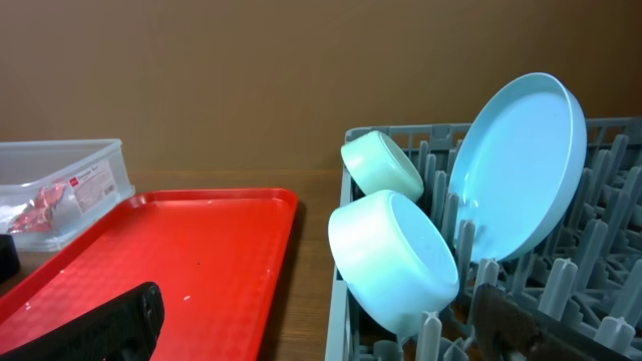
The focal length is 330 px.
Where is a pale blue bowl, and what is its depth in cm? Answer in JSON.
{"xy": [516, 175], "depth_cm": 31.6}
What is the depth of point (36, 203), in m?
0.415
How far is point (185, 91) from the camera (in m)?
0.611
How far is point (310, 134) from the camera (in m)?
0.613
